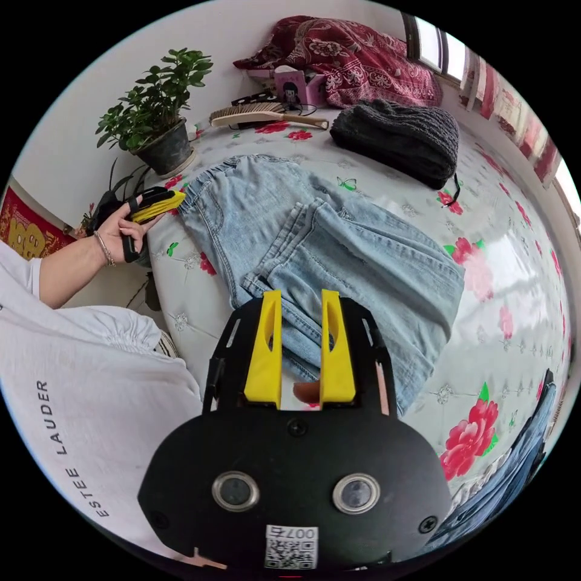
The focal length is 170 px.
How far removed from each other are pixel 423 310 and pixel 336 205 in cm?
24.4

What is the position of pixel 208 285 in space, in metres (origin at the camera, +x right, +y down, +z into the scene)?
(-0.159, -0.021, 0.301)

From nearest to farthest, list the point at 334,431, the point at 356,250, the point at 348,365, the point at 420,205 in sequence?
the point at 334,431 < the point at 348,365 < the point at 356,250 < the point at 420,205

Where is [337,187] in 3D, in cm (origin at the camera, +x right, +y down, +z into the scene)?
(9.0, -21.6, 29.1)

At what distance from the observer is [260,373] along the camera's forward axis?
0.222ft

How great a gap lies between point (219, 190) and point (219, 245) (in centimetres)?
13.3

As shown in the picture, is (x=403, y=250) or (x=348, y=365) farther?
(x=403, y=250)

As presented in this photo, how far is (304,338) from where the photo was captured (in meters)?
0.239

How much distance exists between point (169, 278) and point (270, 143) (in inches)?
20.46

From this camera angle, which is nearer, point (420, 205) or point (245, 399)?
point (245, 399)

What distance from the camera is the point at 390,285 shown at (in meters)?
0.251

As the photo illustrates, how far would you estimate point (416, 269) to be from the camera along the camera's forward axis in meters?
0.254

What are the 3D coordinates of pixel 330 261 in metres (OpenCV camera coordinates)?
(0.062, -0.056, 0.266)

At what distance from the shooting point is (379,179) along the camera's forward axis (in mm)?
331

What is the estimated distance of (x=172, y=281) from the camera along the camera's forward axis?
0.318 meters

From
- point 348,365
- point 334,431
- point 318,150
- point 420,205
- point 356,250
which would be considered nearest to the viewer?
point 334,431

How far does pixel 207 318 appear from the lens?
0.283 m

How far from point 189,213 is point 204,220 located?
0.249 feet

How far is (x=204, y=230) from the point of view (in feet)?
1.024

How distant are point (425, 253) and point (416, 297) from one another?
9.4 cm

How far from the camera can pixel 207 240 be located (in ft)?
1.001

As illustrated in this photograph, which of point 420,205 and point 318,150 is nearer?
point 420,205

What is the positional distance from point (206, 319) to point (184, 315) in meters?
0.056
